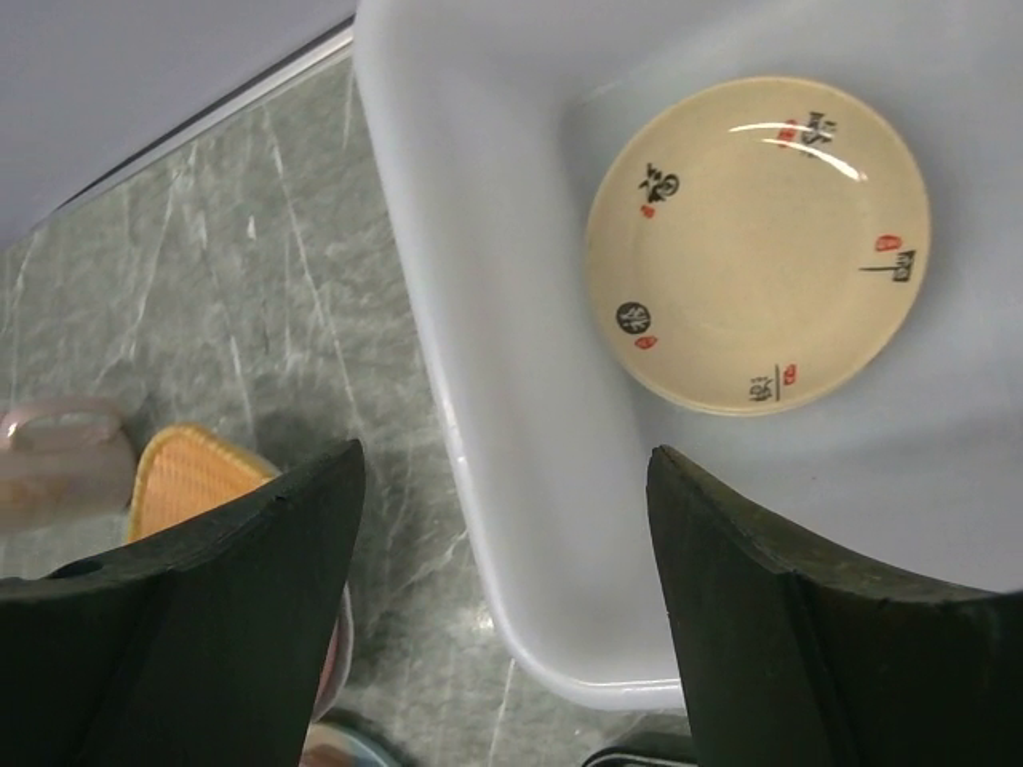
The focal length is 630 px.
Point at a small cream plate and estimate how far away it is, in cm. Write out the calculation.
Pixel: (758, 232)
Opposite edges: (589, 246), (929, 246)
Size in pixels = 929 - 589 = 340 px
Physical size ≈ 15.2 cm
Depth = focal length · physical size / size in pixels = 630 · 15.2 / 340 = 28.2 cm
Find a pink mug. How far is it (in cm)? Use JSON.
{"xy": [66, 451], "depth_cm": 51.7}
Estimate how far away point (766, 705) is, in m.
0.073
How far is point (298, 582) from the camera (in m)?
0.107
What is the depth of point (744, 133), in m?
0.295
